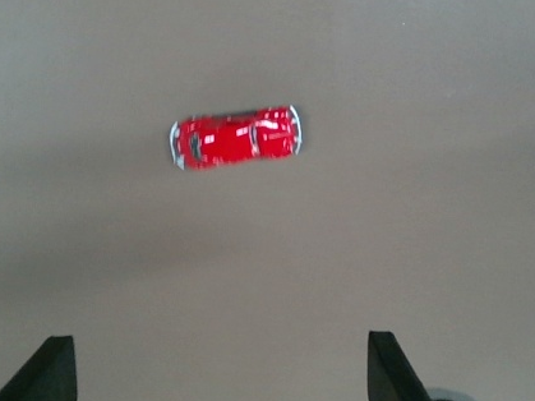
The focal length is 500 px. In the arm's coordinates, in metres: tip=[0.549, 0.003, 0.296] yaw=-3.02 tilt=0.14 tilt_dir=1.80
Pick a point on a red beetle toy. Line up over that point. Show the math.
Red beetle toy: at (235, 137)
Spot straight below the gripper: (238, 156)
Gap right in the image ≈ -0.002 m
Gap up in the image ≈ 0.017 m
Image right, in the arm's axes = (cos(yaw), sin(yaw)) = (cos(-3.02), sin(-3.02)) = (-0.993, -0.121)
Image up, in the arm's axes = (-sin(yaw), cos(yaw)) = (0.121, -0.993)
Move = gap right * image right + gap up * image up = -0.002 * (-0.993, -0.121) + 0.017 * (0.121, -0.993) = (0.004, -0.017) m
Goal = tip + move = (0.549, 0.003) + (0.004, -0.017) = (0.553, -0.014) m
Distance to move = sqrt(0.004^2 + (-0.017)^2) = 0.017 m
Lined up already (within 0.02 m)? 0.017 < 0.02, so yes
